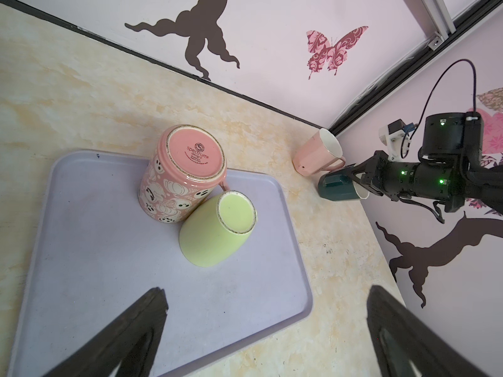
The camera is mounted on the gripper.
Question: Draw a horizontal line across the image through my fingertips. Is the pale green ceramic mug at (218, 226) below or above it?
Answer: Above.

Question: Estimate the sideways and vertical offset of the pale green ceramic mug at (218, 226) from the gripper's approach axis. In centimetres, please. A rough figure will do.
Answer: 5 centimeters left; 7 centimeters down.

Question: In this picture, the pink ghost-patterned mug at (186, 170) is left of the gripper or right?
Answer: Left.

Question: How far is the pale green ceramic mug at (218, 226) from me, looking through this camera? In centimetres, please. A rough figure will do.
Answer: 25 centimeters.

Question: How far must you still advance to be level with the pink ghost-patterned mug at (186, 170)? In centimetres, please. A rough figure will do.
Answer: 15 centimeters.

